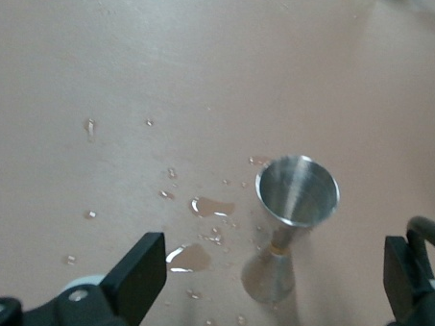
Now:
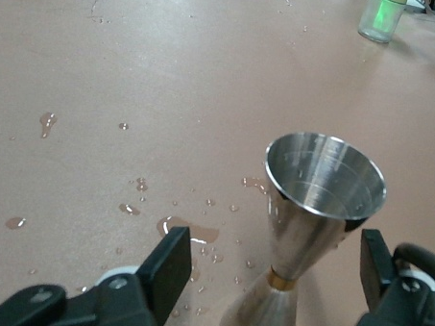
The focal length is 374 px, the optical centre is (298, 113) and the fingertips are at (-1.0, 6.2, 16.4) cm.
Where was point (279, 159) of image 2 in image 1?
[267, 175]
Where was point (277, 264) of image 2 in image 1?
[273, 239]
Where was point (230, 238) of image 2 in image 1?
[244, 210]
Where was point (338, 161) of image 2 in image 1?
[310, 172]
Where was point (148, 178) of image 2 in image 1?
[176, 167]
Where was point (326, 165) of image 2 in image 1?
[302, 175]
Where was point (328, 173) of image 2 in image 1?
[304, 180]
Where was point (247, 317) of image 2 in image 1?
[258, 272]
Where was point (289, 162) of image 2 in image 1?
[274, 177]
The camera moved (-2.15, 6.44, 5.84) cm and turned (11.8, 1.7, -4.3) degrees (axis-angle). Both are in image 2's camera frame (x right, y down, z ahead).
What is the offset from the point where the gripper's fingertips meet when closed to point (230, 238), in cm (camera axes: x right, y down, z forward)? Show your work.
Match in image 1: (244, 210)
Lens distortion: small
With the camera's turn undone = (244, 210) rotated by (-11.8, -1.7, 4.3) degrees = (217, 294)
Disparity in y = 294 - 238 = 56 px
Pixels from centre = 294 - 113 = 181 px
Depth = (focal length * move down - pixels from centre * move ahead) / disparity = (374 * 6.44 - 181 * 5.84) / 56 = (2408.56 - 1057.04) / 56 = 1351.52 / 56 = 24.1 cm
Right of the camera = (x - centre x) * depth / focal length = (230 - 298) * 24.1 / 374 = -4.4 cm
Down from the camera = (y - centre y) * depth / focal length = (238 - 113) * 24.1 / 374 = 8.1 cm
Offset = (right, down, depth) - fingertips = (-4.4, 8.1, 24.1) - (-1.0, 6.2, 16.4) = (-3.4, 1.9, 7.7) cm
Is that point where the fingertips would close? no
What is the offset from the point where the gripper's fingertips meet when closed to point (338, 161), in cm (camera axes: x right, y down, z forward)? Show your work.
Match in image 1: (310, 172)
Lens distortion: small
With the camera's turn undone = (310, 172) rotated by (-11.8, -1.7, 4.3) degrees = (292, 255)
Disparity in y = 255 - 161 = 94 px
Pixels from centre = 255 - 113 = 142 px
Depth = (focal length * move down - pixels from centre * move ahead) / disparity = (374 * 6.44 - 142 * 5.84) / 94 = (2408.56 - 829.28) / 94 = 1579.28 / 94 = 16.8 cm
Right of the camera = (x - centre x) * depth / focal length = (338 - 298) * 16.8 / 374 = 1.8 cm
Down from the camera = (y - centre y) * depth / focal length = (161 - 113) * 16.8 / 374 = 2.2 cm
Offset = (right, down, depth) - fingertips = (1.8, 2.2, 16.8) - (-1.0, 6.2, 16.4) = (2.8, -4.0, 0.4) cm
Is that point where the fingertips would close? no
